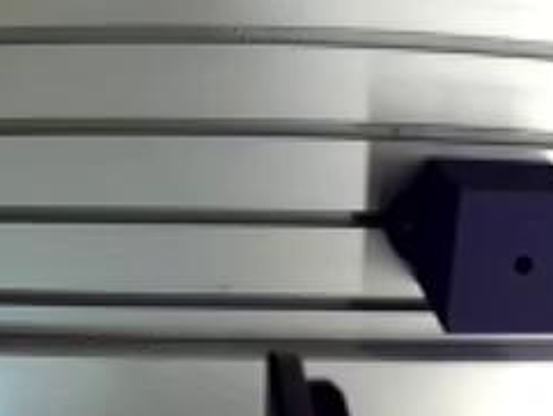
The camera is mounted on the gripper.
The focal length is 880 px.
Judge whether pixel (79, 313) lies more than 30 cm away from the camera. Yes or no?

Yes

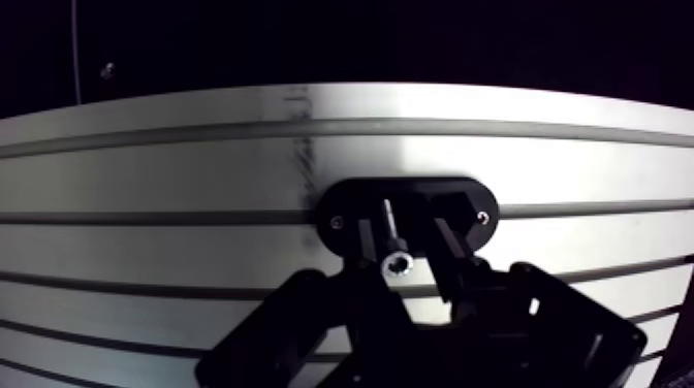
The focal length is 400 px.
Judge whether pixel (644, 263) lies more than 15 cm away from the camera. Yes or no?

Yes

